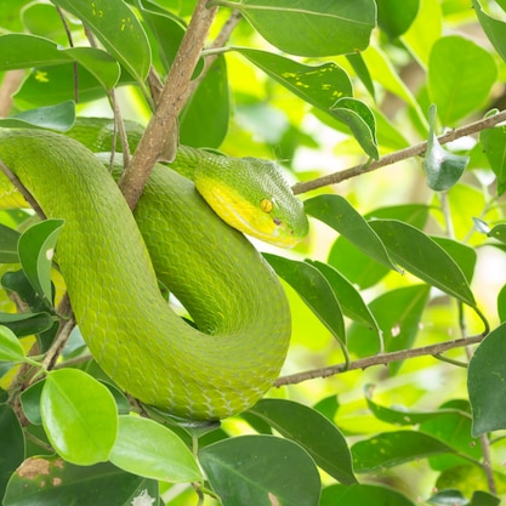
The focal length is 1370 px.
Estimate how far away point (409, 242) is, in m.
0.513
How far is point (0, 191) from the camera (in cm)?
59.2
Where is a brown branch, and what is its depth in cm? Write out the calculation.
Pixel: (379, 360)
Edges: (274, 382), (483, 336)
Size in the image = √((483 − 274)² + (382 − 336)²) = 214 px
Physical size ≈ 8.2 cm
Depth = focal length × physical size ÷ size in the image = 1370 × 8.2 ÷ 214 = 52.5 cm
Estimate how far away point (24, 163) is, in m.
0.566
